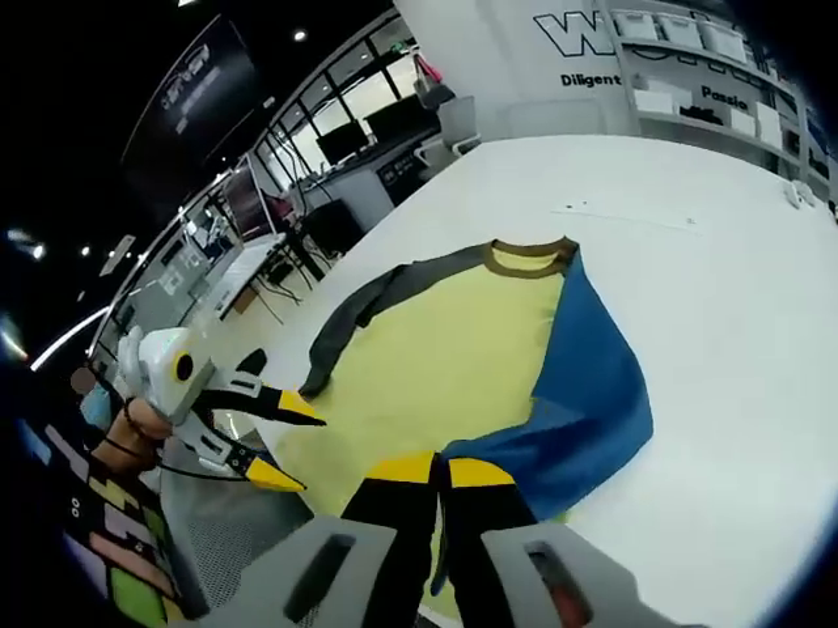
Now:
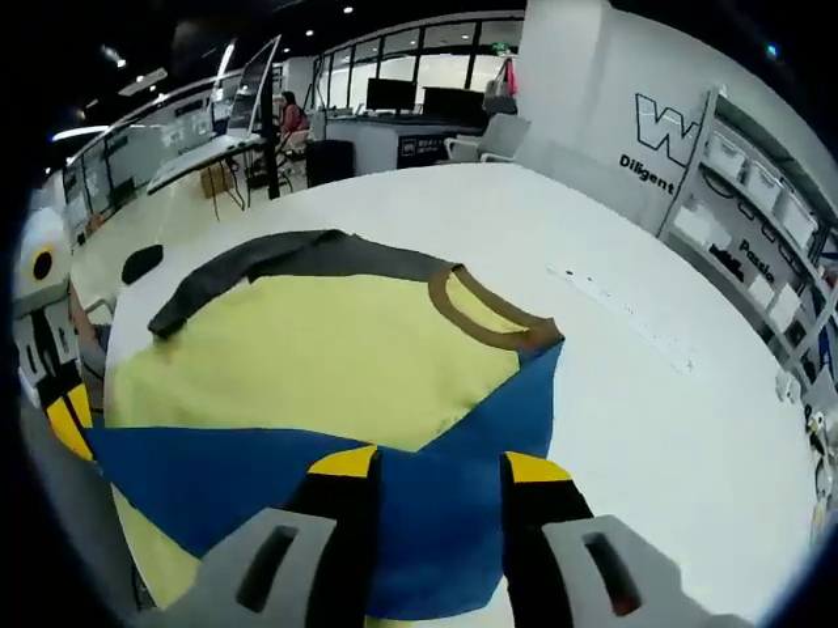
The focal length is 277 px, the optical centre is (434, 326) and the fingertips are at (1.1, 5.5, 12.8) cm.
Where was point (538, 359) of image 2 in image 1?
[571, 266]
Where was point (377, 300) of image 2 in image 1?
[459, 291]
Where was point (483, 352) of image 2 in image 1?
[541, 283]
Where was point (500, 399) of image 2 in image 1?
[564, 301]
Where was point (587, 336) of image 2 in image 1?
[604, 242]
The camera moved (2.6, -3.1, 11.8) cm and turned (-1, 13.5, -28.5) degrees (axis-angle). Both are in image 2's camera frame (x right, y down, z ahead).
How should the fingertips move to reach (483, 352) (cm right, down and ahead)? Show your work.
In image 1: (541, 283)
Lens distortion: small
Without the rotation = (541, 283) rotated by (1, -13.5, 28.5) degrees = (482, 319)
Disparity in y = 319 - 352 = -33 px
Pixels from centre = 319 - 326 = -7 px
Depth = (focal length * move down - pixels from centre * move ahead) / disparity = (277 * (-3.1) - (-7) * 11.8) / (-33) = (-858.7 - (-82.6)) / (-33) = -776.1 / (-33) = 23.5 cm
Right of the camera = (x - centre x) * depth / focal length = (483 - 434) * 23.5 / 277 = 4.2 cm
Down from the camera = (y - centre y) * depth / focal length = (352 - 326) * 23.5 / 277 = 2.2 cm
Offset = (right, down, depth) - fingertips = (4.2, 2.2, 23.5) - (1.1, 5.5, 12.8) = (3.1, -3.3, 10.7) cm
Between the fingers? no
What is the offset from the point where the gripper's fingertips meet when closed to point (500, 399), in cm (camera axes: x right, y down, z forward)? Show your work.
In image 1: (564, 301)
Lens distortion: small
Without the rotation = (564, 301) rotated by (1, -13.5, 28.5) degrees = (491, 343)
Disparity in y = 343 - 399 = -56 px
Pixels from centre = 343 - 326 = 17 px
Depth = (focal length * move down - pixels from centre * move ahead) / disparity = (277 * (-3.1) - 17 * 11.8) / (-56) = (-858.7 - 200.6) / (-56) = -1059.3 / (-56) = 18.9 cm
Right of the camera ~ 4.7 cm
Down from the camera ~ 5.3 cm
Offset = (right, down, depth) - fingertips = (4.7, 5.3, 18.9) - (1.1, 5.5, 12.8) = (3.6, -0.2, 6.1) cm
Between the fingers? no
